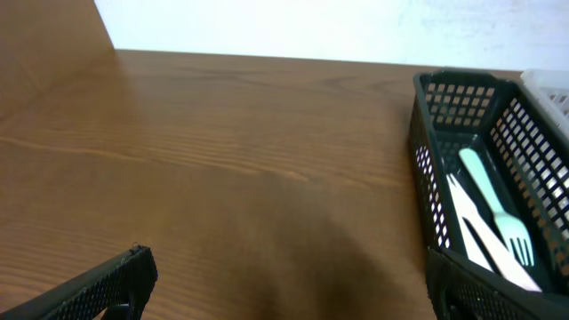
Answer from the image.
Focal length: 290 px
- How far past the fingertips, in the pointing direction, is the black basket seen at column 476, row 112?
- 30.6 cm
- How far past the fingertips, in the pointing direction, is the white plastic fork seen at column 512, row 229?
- 15.2 cm
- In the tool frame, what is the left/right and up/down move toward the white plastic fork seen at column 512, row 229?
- 22.3 cm right, 11.3 cm down
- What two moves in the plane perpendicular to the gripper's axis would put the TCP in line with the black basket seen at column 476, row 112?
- 25.7 cm right, 4.0 cm down
